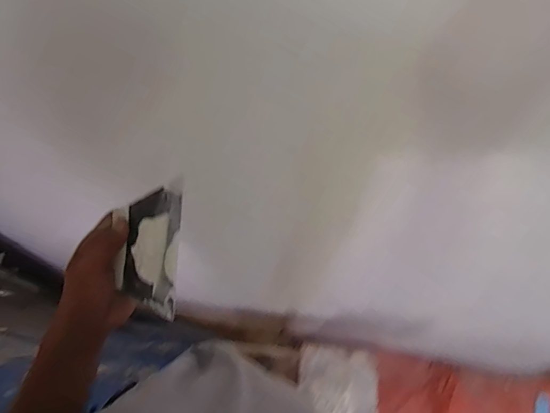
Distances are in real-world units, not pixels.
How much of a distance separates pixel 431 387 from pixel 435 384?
0.089 ft

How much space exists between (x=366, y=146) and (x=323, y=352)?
3.275 feet

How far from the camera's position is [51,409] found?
0.449 m

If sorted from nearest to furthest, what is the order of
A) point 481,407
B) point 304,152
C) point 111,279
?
1. point 111,279
2. point 304,152
3. point 481,407

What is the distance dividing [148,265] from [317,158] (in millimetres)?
459

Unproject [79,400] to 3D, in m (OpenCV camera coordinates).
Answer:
(-0.221, 0.219, 0.460)

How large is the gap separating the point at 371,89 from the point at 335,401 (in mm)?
1159

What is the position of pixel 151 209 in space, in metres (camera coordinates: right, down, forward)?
(-0.132, 0.004, 0.436)

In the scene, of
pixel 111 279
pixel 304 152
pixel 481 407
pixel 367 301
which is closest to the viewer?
pixel 111 279

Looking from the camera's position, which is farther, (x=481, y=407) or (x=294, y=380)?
(x=481, y=407)

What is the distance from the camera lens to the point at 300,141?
76.0 centimetres

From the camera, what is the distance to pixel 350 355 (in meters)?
1.528

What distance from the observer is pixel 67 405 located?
456mm

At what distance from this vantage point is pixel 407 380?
6.707ft

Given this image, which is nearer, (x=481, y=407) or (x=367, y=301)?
(x=367, y=301)

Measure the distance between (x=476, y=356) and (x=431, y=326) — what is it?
0.361 metres

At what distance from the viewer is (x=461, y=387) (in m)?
2.021

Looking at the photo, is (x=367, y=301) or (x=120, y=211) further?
(x=367, y=301)

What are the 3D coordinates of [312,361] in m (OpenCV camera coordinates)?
(0.139, 0.583, 1.536)

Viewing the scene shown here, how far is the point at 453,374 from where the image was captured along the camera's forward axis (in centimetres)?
203.7

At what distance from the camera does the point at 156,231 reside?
16.41 inches

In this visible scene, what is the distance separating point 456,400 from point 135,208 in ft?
6.943

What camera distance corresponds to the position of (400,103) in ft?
2.430
